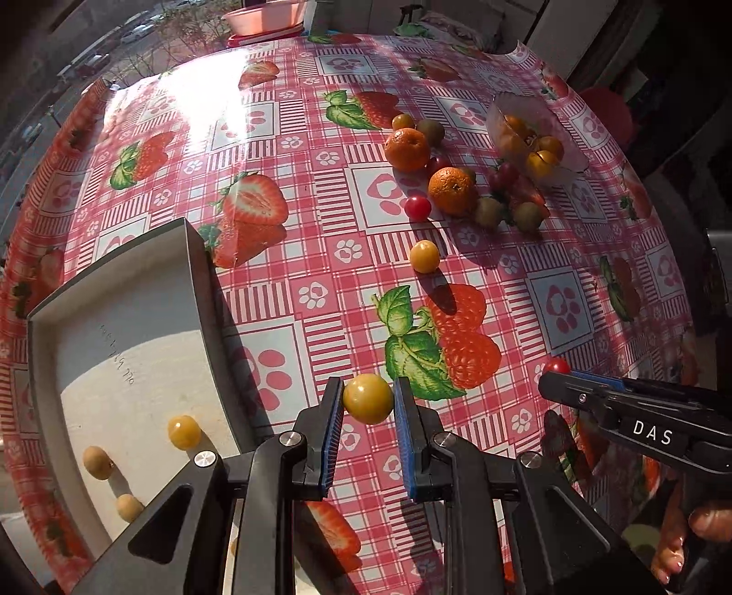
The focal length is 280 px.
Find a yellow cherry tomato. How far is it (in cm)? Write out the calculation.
Location: (368, 399)
Edge pixels: (350, 380), (387, 417)
Span in pixels = √((387 − 350)² + (417 − 380)²) = 52 px
True span ≈ 2.2 cm
Depth = focal length × true span / span in pixels = 280 × 2.2 / 52 = 11.8 cm
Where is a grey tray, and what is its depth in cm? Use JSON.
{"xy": [201, 274], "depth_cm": 16.1}
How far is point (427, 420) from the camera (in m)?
0.093
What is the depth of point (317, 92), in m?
0.243
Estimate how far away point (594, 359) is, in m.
0.202
